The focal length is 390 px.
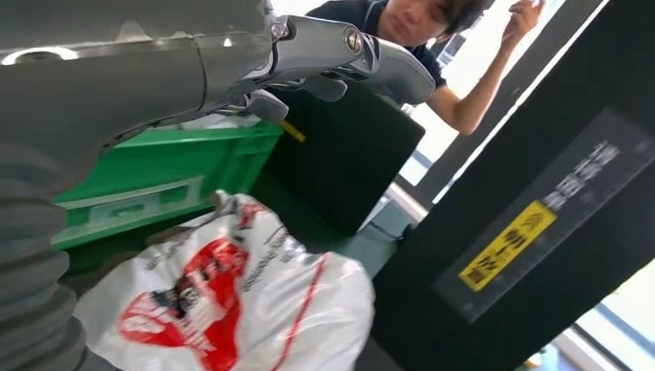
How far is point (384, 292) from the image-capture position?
1.359ft

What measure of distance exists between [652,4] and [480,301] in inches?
10.60

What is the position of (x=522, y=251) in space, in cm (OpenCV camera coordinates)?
(17.2, 5.9, 33.5)

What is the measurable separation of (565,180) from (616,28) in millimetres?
120

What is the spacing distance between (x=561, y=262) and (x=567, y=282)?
1.7 cm

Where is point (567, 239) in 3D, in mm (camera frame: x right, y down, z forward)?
(200, 45, 315)

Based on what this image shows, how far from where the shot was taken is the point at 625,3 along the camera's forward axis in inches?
11.35

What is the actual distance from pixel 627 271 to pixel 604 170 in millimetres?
81

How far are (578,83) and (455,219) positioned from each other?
151 millimetres

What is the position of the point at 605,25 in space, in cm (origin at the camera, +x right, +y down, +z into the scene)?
(21.4, -12.3, 29.5)

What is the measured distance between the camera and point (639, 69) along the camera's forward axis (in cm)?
28.6

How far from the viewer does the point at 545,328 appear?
32.7 centimetres

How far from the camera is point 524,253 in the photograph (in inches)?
13.14

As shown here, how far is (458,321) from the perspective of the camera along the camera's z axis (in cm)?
37.0

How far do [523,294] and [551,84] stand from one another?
181 millimetres

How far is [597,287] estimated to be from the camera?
11.99 inches

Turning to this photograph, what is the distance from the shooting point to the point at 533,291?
331 millimetres

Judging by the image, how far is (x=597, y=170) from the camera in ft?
0.990
